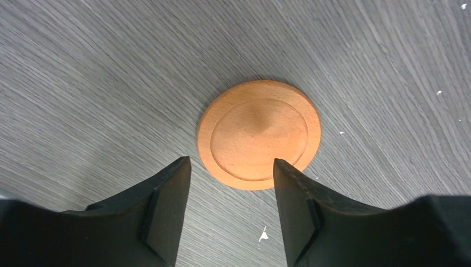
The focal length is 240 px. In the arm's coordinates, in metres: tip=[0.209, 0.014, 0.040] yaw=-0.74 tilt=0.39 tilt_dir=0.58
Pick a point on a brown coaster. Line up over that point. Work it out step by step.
Brown coaster: pixel (259, 127)
Spot straight below the gripper: (227, 143)
Offset right in the picture ~ 0.023 m
Offset up in the picture ~ 0.012 m
Picture right, in the arm's axes = (cos(yaw), sin(yaw)) = (cos(-0.74), sin(-0.74)) = (0.738, -0.674)
Picture up, in the arm's axes = (-sin(yaw), cos(yaw)) = (0.674, 0.738)
Move = offset right * picture right + offset up * picture up = 0.023 * (0.738, -0.674) + 0.012 * (0.674, 0.738) = (0.025, -0.007) m
Target = tip + move = (0.209, 0.014) + (0.025, -0.007) = (0.234, 0.007) m
Length of the move = sqrt(0.025**2 + (-0.007)**2) = 0.026 m
Already lined up (within 0.02 m)? 0.026 >= 0.02, so no
